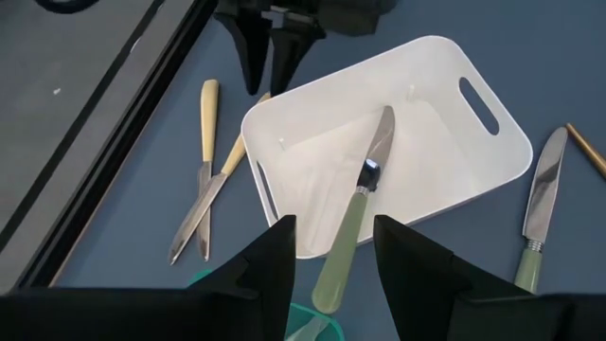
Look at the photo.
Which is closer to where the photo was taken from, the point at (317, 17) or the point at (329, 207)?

Depth-wise, of the point at (317, 17) and the point at (329, 207), the nearer is the point at (317, 17).

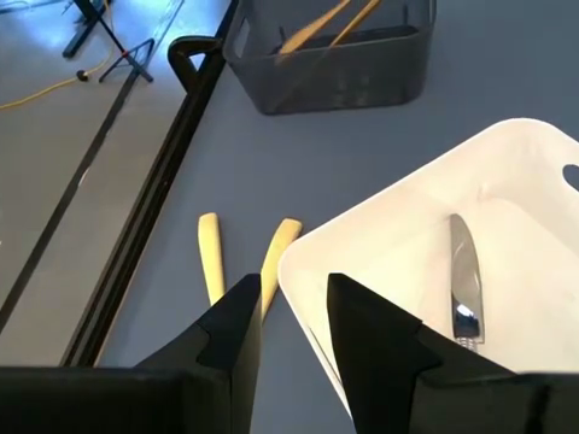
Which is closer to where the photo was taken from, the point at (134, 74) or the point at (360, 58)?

Depth-wise, of the point at (134, 74) and the point at (360, 58), the nearer is the point at (360, 58).

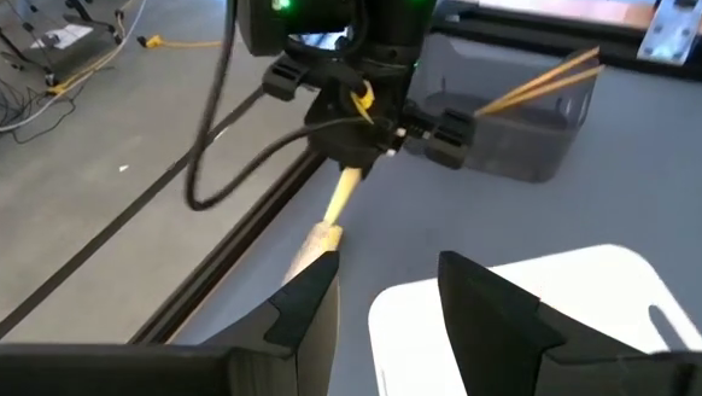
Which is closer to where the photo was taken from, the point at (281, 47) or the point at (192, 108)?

Depth-wise, of the point at (281, 47) and the point at (192, 108), the nearer is the point at (281, 47).

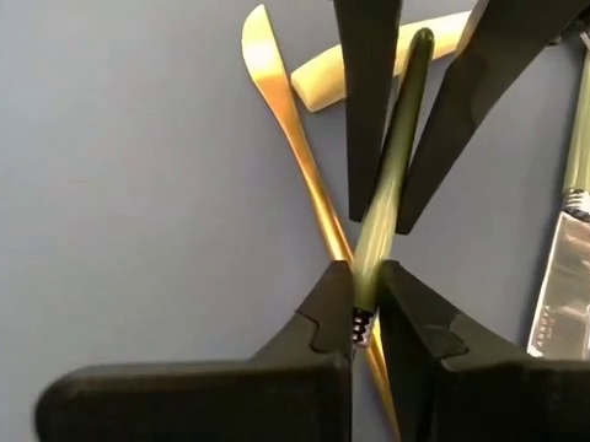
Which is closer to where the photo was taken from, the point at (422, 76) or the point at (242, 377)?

Depth-wise, of the point at (422, 76) and the point at (242, 377), the nearer is the point at (242, 377).

